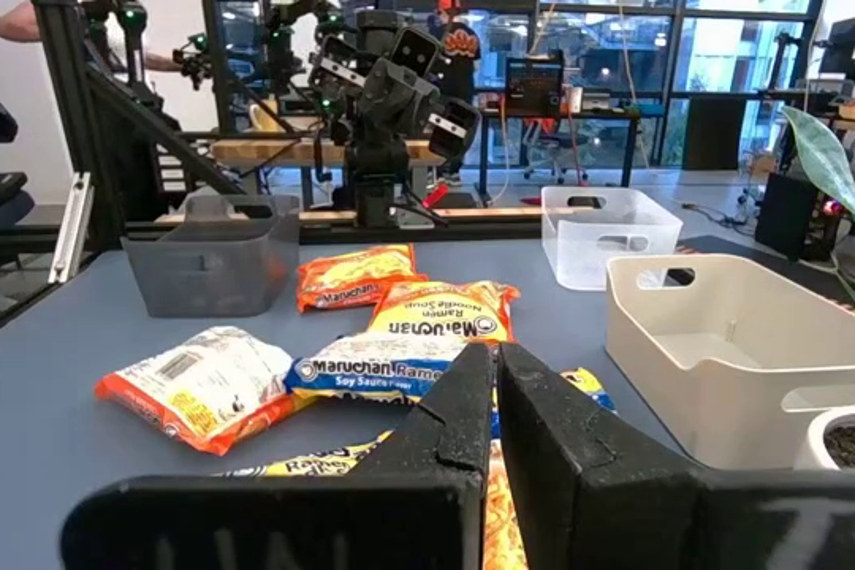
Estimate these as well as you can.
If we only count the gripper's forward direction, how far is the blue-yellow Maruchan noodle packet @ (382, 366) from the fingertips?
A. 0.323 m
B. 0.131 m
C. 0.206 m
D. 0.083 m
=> C.
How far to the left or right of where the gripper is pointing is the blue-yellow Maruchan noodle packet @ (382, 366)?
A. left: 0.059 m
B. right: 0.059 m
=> A.
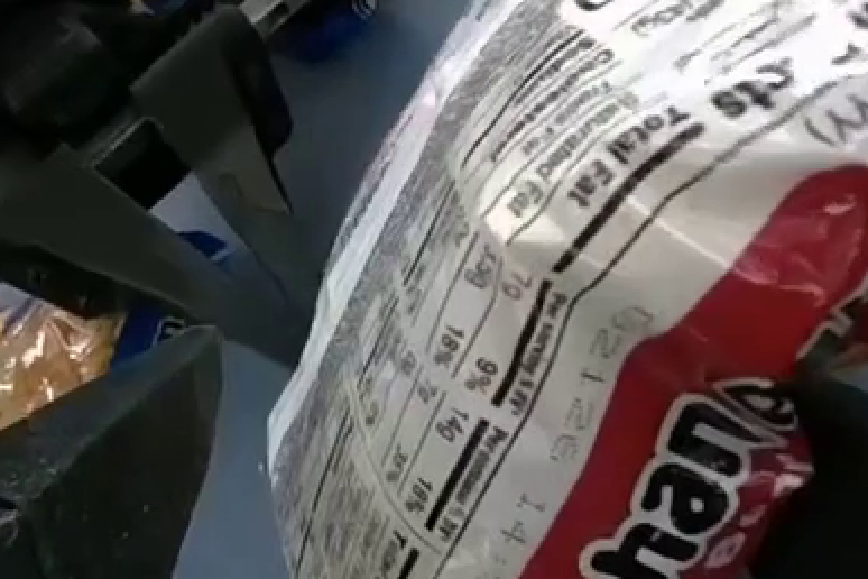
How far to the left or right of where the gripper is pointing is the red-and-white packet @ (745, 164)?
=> Right: 0.019 m.
